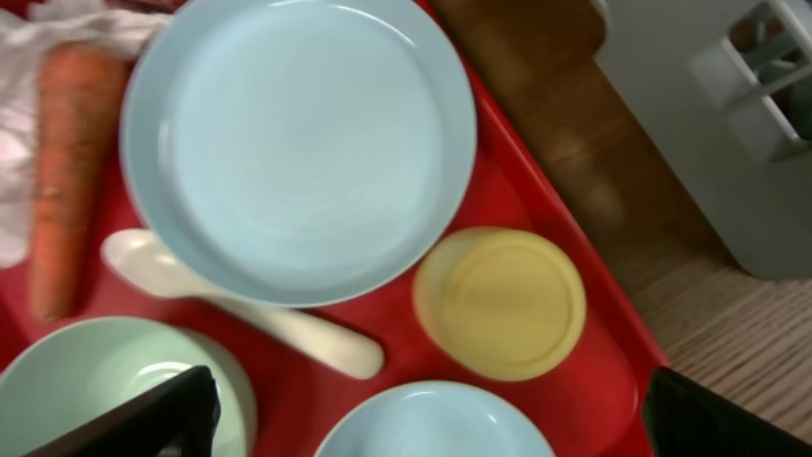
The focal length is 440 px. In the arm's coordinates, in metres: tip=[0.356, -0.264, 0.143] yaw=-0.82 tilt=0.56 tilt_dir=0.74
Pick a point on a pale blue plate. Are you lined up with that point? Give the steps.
Pale blue plate: pixel (435, 429)
Going straight down, the gripper lands at: (430, 341)
Gap right in the image ≈ 0.003 m
Gap up in the image ≈ -0.058 m
Image right, in the arm's axes = (cos(yaw), sin(yaw)) = (cos(-0.82), sin(-0.82)) = (0.682, -0.731)
Image up, in the arm's axes = (-sin(yaw), cos(yaw)) = (0.731, 0.682)
Move = gap right × image right + gap up × image up = 0.003 × (0.682, -0.731) + (-0.058) × (0.731, 0.682) = (-0.040, -0.042) m
Goal = tip + move = (0.356, -0.264) + (-0.040, -0.042) = (0.316, -0.306) m
Length of the move = √((-0.040)² + (-0.042)²) = 0.058 m
Lined up (within 0.02 m)? 0.058 ≥ 0.02, so no
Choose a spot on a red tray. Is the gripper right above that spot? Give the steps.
Red tray: pixel (579, 402)
Going straight down, the gripper lands at: (430, 341)
Gap right in the image ≈ 0.084 m
Gap up in the image ≈ -0.044 m
Image right, in the arm's axes = (cos(yaw), sin(yaw)) = (cos(-0.82), sin(-0.82)) = (0.682, -0.731)
Image up, in the arm's axes = (-sin(yaw), cos(yaw)) = (0.731, 0.682)
Move = gap right × image right + gap up × image up = 0.084 × (0.682, -0.731) + (-0.044) × (0.731, 0.682) = (0.025, -0.091) m
Goal = tip + move = (0.356, -0.264) + (0.025, -0.091) = (0.381, -0.355) m
Length of the move = √(0.025² + (-0.091)²) = 0.094 m
Lined up (within 0.02 m)? 0.094 ≥ 0.02, so no
